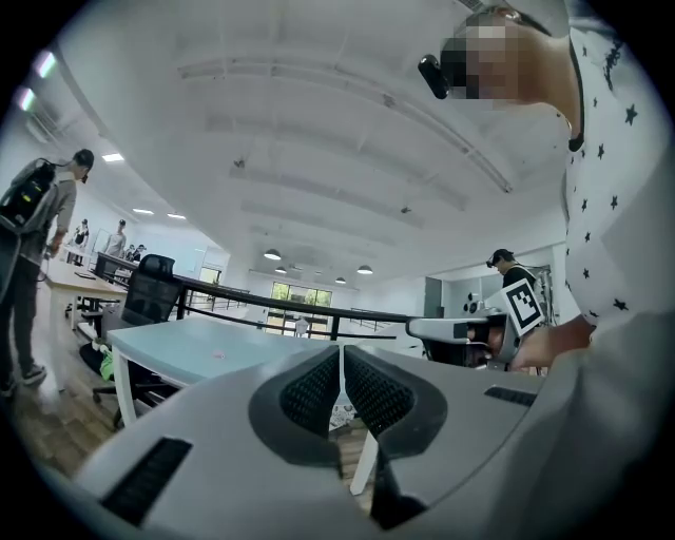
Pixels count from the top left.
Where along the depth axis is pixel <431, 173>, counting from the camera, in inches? About 98.9 inches from the camera.
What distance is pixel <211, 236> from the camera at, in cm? Depth: 344.8 centimeters.
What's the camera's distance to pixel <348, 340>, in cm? Around 139.4 centimeters.
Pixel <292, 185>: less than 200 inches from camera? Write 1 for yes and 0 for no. 1
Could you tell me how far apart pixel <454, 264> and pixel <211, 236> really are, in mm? Estimated: 6416 millimeters.
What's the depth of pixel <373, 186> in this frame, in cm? Somewhere near 324.9 centimeters.
